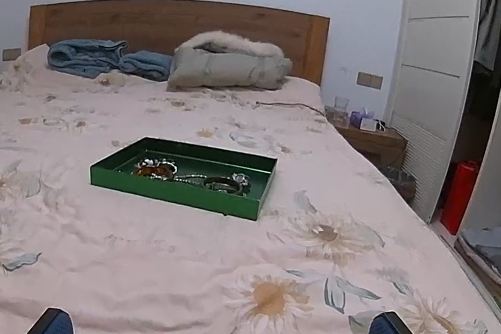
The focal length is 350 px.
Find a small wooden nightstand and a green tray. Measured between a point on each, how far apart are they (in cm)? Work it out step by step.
Small wooden nightstand: at (384, 148), depth ≈ 170.8 cm
Green tray: at (192, 159), depth ≈ 75.0 cm
Offset in the image plane ≈ 96.1 cm
Depth offset = 170.8 - 75.0 = 95.8 cm
Distance = √(offset in the image plane² + depth offset²) = √(96.1² + 95.8²) = 135.7 cm
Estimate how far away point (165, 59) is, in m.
1.682
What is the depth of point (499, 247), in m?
1.124
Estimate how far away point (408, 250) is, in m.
0.477
